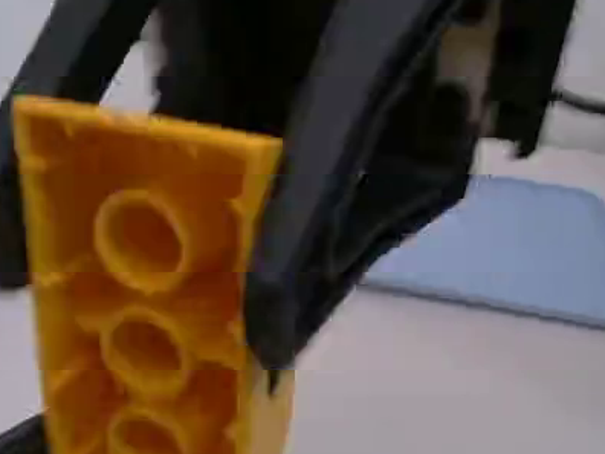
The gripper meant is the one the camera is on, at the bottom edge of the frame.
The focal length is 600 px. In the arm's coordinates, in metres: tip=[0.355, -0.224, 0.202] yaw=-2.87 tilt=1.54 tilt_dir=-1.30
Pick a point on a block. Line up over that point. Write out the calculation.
Block: pixel (147, 347)
Where the gripper would land: below the picture
Offset right in the picture ≈ -0.032 m
Offset up in the picture ≈ 0.001 m
Picture right, in the arm's axes = (cos(yaw), sin(yaw)) = (cos(-2.87), sin(-2.87)) = (-0.963, -0.268)
Picture up, in the arm's axes = (-sin(yaw), cos(yaw)) = (0.268, -0.963)
Move = offset right × picture right + offset up × picture up = -0.032 × (-0.963, -0.268) + 0.001 × (0.268, -0.963) = (0.031, 0.008) m
Goal = tip + move = (0.355, -0.224) + (0.031, 0.008) = (0.386, -0.216) m
Length of the move = √(0.031² + 0.008²) = 0.032 m
Lined up to begin with (within 0.02 m)? 0.032 ≥ 0.02, so no
